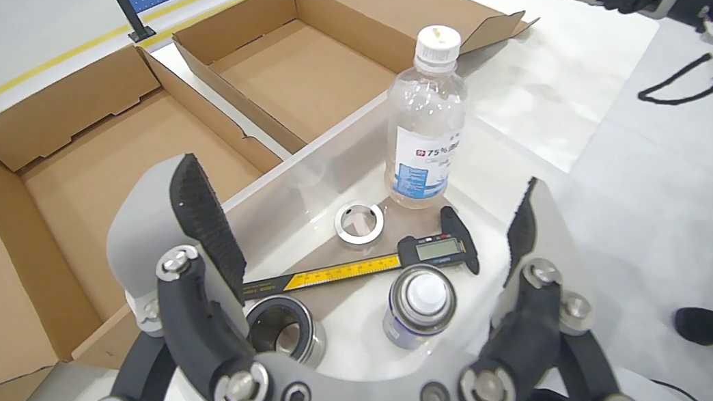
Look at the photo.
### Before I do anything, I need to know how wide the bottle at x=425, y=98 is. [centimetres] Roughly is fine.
Around 6 cm.

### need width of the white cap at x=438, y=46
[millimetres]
Around 29 mm.

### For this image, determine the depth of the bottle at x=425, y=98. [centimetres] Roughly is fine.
Around 24 cm.

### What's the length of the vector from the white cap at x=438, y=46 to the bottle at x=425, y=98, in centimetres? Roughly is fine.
Around 4 cm.

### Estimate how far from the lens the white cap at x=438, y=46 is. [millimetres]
Around 215 mm.

